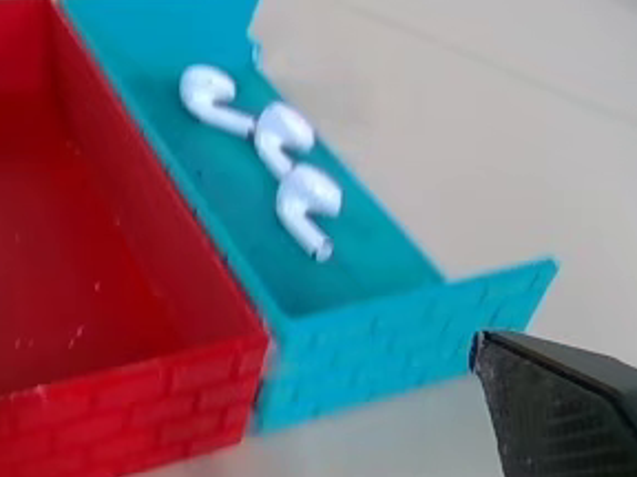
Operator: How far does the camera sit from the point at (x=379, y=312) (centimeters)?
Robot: 18.7 cm from the camera.
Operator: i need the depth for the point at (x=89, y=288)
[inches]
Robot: Somewhere near 8.8 in.
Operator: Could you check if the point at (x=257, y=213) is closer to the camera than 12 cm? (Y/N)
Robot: N
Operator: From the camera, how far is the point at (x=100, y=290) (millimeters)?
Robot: Estimated at 222 mm.
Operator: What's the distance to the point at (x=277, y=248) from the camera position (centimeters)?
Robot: The camera is 25.1 cm from the point at (x=277, y=248).
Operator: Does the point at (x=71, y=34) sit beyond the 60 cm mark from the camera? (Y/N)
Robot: N
